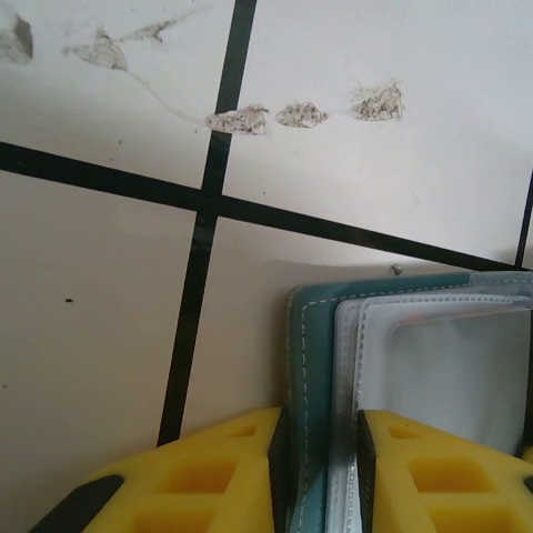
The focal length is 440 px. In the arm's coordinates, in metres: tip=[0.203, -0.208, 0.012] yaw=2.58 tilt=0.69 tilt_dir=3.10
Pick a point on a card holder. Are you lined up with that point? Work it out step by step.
Card holder: at (311, 334)
Where the gripper would land if it went straight down: (324, 429)
Offset right in the image ≈ -0.004 m
Offset up in the image ≈ 0.021 m
Image right, in the arm's axes = (cos(yaw), sin(yaw)) = (cos(2.58), sin(2.58)) = (-0.846, 0.533)
Image up, in the arm's axes = (-sin(yaw), cos(yaw)) = (-0.533, -0.846)
Move = offset right × image right + offset up × image up = -0.004 × (-0.846, 0.533) + 0.021 × (-0.533, -0.846) = (-0.008, -0.020) m
Goal = tip + move = (0.203, -0.208) + (-0.008, -0.020) = (0.195, -0.228) m
Distance to move = √((-0.008)² + (-0.020)²) = 0.022 m
Lined up (within 0.02 m)? 0.022 ≥ 0.02, so no
